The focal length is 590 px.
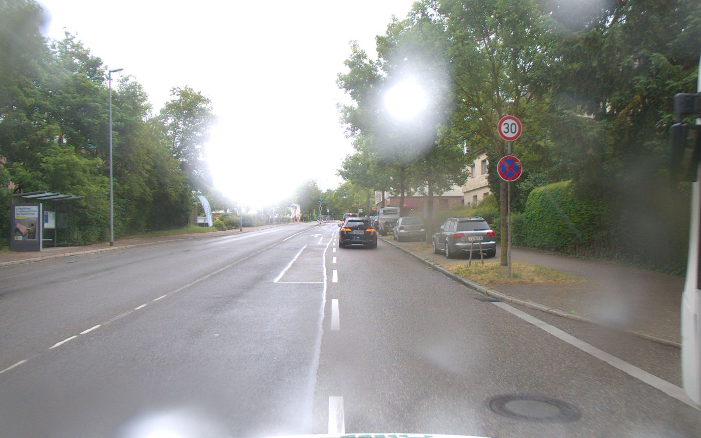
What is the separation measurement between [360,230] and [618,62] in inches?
747

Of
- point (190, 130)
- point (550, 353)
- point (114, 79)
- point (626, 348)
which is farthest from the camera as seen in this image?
point (190, 130)

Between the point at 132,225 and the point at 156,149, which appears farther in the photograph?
the point at 132,225

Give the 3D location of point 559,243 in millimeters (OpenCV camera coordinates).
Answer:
(7219, 960, 20966)

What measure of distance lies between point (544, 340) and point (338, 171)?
4717 centimetres

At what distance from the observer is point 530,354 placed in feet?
22.4

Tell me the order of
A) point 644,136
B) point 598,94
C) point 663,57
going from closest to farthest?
point 663,57 → point 598,94 → point 644,136

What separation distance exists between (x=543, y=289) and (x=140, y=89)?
122ft

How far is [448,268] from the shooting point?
1743cm

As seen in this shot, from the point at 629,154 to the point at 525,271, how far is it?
11.9 ft

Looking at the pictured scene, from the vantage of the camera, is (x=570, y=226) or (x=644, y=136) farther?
(x=570, y=226)

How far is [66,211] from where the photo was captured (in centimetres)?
3497

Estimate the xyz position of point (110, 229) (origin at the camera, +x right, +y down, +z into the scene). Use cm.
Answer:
(-1486, 78, 3566)

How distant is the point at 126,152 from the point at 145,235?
8.57 meters

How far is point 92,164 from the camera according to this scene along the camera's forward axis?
35423mm

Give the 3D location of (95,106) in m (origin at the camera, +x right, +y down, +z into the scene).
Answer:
(-17.23, -6.89, 38.97)

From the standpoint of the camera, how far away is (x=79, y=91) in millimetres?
39524

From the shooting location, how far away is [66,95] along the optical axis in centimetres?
3712

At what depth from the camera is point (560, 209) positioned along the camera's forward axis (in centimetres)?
2056

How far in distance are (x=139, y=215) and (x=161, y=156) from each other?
6.03 meters

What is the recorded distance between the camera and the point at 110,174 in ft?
136

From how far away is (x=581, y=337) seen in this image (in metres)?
8.00

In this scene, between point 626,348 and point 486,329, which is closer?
point 626,348
